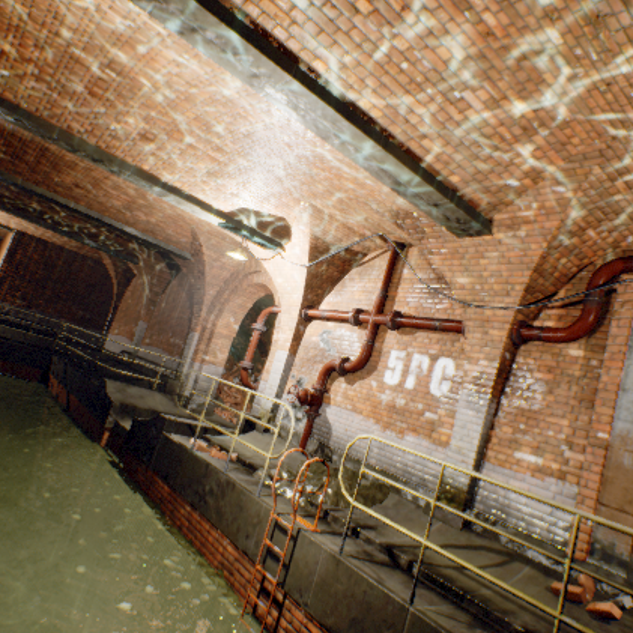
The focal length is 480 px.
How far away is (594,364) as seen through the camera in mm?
6127

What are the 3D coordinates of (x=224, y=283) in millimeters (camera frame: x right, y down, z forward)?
(-2798, -1019, 14478)

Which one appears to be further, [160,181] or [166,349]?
[166,349]

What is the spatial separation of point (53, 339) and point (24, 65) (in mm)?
14889

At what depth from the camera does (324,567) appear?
5317mm

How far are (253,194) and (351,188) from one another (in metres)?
2.17

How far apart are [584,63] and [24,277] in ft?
71.9

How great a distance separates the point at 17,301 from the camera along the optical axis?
2012 cm

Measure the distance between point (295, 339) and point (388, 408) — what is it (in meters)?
3.19

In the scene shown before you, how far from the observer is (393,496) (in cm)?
742

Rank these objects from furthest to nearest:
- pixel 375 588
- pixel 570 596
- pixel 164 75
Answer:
pixel 164 75 > pixel 570 596 > pixel 375 588

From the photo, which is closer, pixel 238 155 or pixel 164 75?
pixel 164 75

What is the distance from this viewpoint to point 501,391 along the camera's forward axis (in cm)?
694

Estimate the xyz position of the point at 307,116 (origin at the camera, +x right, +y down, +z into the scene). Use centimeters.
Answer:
(-10, -211, 501)

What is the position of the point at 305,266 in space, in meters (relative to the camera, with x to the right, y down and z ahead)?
(-0.24, -1.06, 10.15)

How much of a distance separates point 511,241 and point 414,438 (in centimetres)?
341

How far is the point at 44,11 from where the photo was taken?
5317mm

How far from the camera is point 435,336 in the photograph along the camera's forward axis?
8117 millimetres

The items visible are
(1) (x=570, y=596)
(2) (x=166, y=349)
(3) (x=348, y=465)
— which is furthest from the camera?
(2) (x=166, y=349)

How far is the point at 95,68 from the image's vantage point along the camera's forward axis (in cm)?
620

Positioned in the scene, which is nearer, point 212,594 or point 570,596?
point 570,596

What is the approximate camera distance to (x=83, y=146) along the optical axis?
7895 millimetres

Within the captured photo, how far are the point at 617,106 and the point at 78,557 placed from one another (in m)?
13.0
